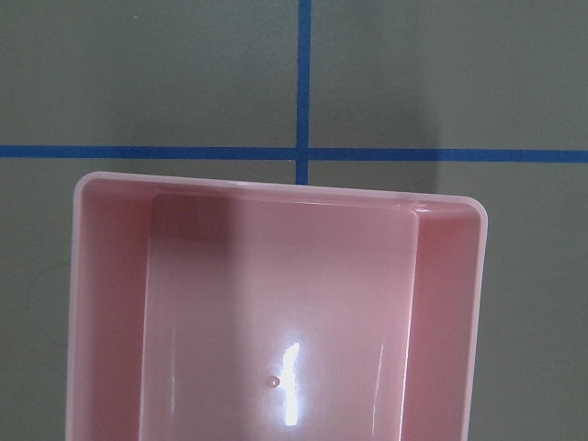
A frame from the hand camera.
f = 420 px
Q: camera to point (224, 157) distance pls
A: 0.352 m
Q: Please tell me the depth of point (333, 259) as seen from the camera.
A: 0.353 m
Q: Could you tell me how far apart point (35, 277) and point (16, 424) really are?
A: 0.133 m
